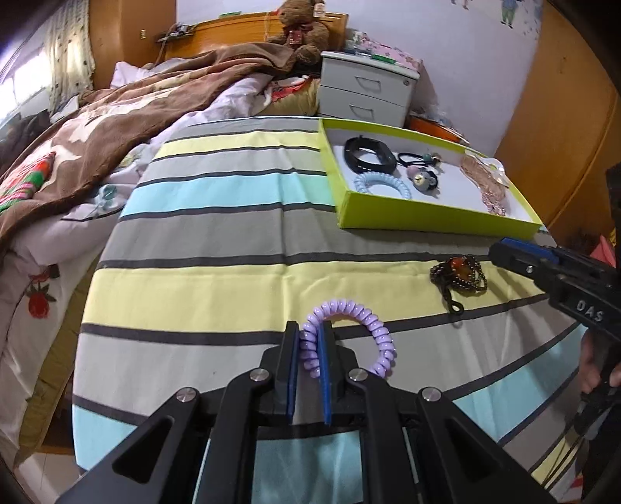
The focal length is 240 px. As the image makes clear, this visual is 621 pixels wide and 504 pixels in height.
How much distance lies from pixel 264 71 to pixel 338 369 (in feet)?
3.132

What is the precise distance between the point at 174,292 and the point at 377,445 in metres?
0.135

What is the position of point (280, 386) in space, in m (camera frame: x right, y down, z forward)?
(-0.009, 0.041, 0.074)

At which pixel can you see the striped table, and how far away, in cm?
(217, 240), 15.8 cm

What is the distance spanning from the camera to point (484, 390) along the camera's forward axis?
0.361 feet

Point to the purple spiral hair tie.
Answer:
(372, 321)

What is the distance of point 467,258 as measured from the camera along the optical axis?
0.167 meters

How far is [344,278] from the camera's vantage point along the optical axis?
0.150 m

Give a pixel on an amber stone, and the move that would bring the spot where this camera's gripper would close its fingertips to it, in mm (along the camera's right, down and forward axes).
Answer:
(459, 273), offset (116, -30, 24)

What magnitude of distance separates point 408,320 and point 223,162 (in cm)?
21.8

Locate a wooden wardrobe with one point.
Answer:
(562,128)

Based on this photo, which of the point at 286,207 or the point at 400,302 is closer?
the point at 400,302

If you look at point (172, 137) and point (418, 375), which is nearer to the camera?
point (418, 375)

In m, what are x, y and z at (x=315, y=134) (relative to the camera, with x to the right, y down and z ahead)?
(0.010, -0.168, 0.268)

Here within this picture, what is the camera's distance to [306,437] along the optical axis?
0.312ft

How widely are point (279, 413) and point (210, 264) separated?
4.28 inches

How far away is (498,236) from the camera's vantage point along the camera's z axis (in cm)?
19.8

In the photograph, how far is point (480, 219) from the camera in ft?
0.562

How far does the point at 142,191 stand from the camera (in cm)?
18.4

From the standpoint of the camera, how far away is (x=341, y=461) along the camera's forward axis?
0.290 feet

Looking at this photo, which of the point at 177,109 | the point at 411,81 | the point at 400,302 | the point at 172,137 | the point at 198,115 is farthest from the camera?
the point at 411,81
